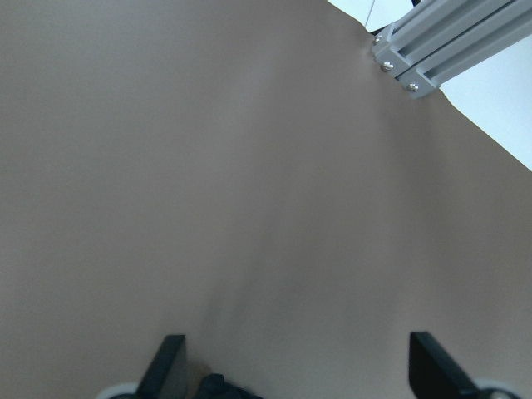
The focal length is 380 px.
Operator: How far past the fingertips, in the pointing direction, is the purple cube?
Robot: No purple cube in view, so I can't say.
Operator: What planar nudge makes the fingers point straight at the metal post at (x=432, y=50)?
Robot: right by 12 cm; up by 16 cm
